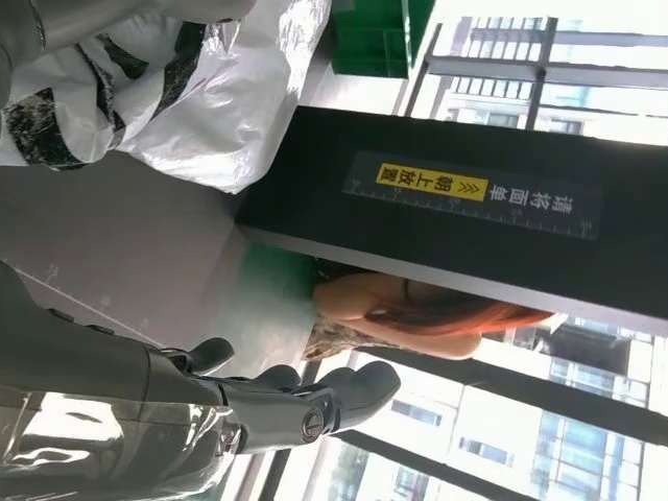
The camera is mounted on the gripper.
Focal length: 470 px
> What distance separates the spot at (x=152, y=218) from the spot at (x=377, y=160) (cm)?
16.6 centimeters
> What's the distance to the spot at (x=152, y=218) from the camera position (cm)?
26.8 centimeters
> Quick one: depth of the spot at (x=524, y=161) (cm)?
31.7 centimeters
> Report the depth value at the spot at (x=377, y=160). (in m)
0.347 meters
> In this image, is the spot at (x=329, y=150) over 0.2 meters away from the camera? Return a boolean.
true
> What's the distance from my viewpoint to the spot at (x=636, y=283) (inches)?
10.8 inches
